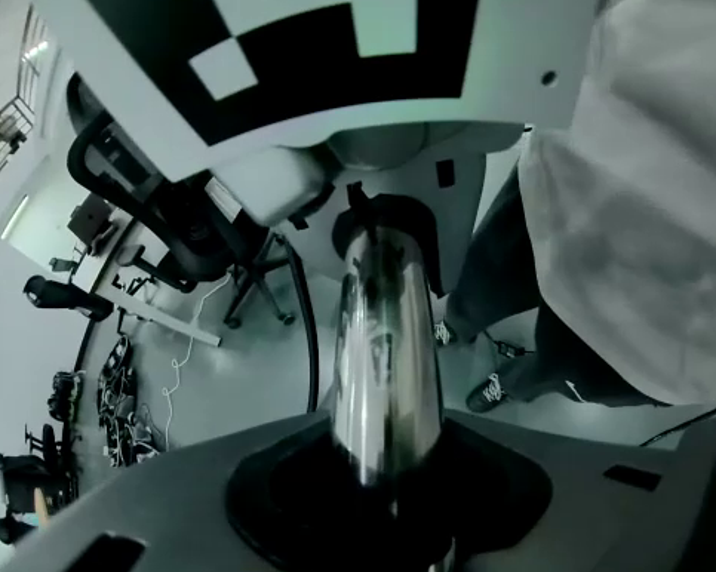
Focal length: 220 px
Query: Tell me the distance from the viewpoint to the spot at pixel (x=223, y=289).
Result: 1510 mm.
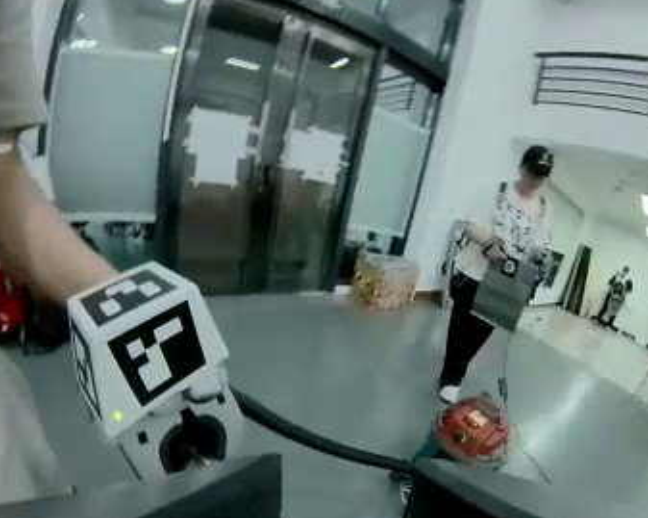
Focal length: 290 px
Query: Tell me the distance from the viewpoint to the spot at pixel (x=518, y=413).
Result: 1565 mm.
